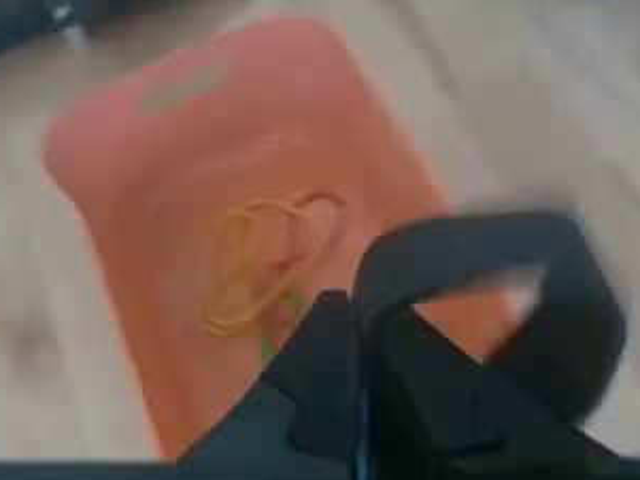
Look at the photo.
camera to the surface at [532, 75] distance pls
About 37.5 cm from the camera.
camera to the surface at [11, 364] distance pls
About 33.2 cm from the camera.
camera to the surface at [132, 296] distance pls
About 31.7 cm from the camera.
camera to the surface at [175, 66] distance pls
About 30.5 cm from the camera.
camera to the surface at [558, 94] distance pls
About 36.9 cm from the camera.
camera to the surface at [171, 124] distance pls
About 32.7 cm from the camera.
